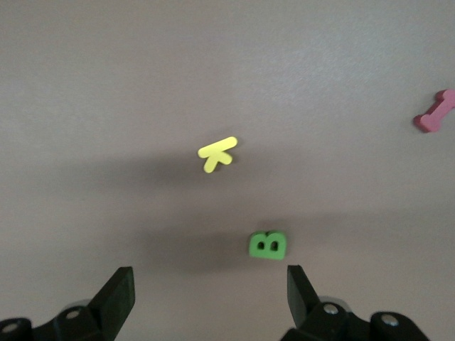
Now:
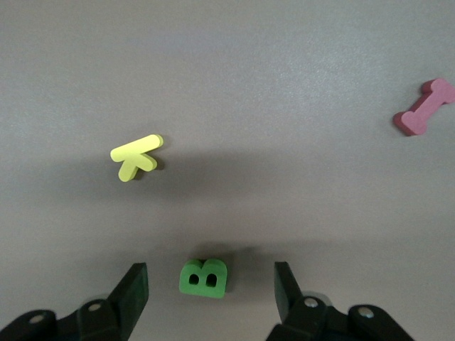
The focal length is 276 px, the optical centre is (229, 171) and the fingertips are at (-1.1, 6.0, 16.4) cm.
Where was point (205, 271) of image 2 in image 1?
[270, 239]
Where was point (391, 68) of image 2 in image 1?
[412, 81]
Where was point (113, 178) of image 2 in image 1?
[198, 170]
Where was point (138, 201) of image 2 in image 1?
[217, 187]
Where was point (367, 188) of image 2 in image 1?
[394, 173]
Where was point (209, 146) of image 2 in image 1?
[272, 144]
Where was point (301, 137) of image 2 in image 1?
[342, 135]
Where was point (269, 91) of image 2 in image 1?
[317, 101]
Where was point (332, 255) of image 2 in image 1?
[366, 224]
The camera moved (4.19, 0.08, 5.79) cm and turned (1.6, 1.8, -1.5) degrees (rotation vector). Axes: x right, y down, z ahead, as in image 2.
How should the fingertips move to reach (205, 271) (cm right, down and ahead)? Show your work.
Match in image 1: (270, 239)
Lens distortion: small
With the camera's turn undone = (270, 239) rotated by (-1.6, -1.8, 1.5) degrees = (260, 248)
Shift in x = 260 − 205 = 55 px
Pixels from centre = 260 − 229 = 31 px
Depth = (focal length × move right − pixels from centre × move ahead) ÷ shift = (276 × 4.19 − 31 × 5.79) ÷ 55 = (1156.44 − 179.49) ÷ 55 = 976.95 ÷ 55 = 17.8 cm
Right of the camera = (x − centre x) × depth ÷ focal length = (205 − 229) × 17.8 ÷ 276 = -1.5 cm
Down from the camera = (y − centre y) × depth ÷ focal length = (271 − 171) × 17.8 ÷ 276 = 6.4 cm
From the fingertips = (right, down, depth) − fingertips = (-1.5, 6.4, 17.8) − (-1.1, 6.0, 16.4) = (-0.4, 0.4, 1.4) cm
Would the fingertips close on that exact spot? maybe
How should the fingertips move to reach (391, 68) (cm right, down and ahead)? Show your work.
Match in image 1: (412, 81)
Lens distortion: small
With the camera's turn undone = (412, 81) rotated by (-1.6, -1.8, 1.5) degrees = (400, 96)
Shift in y = 96 − 68 = 28 px
Pixels from centre = 96 − 171 = -75 px
Depth = (focal length × move down − pixels from centre × move ahead) ÷ shift = (276 × 0.08 − (-75) × 5.79) ÷ 28 = (22.08 − (-434.25)) ÷ 28 = 456.33 ÷ 28 = 16.3 cm
Right of the camera ≈ 9.7 cm
Down from the camera ≈ -6.2 cm
From the fingertips = (right, down, depth) − fingertips = (9.7, -6.2, 16.3) − (-1.1, 6.0, 16.4) = (10.8, -12.2, -0.1) cm
Would the fingertips close on that exact spot? no
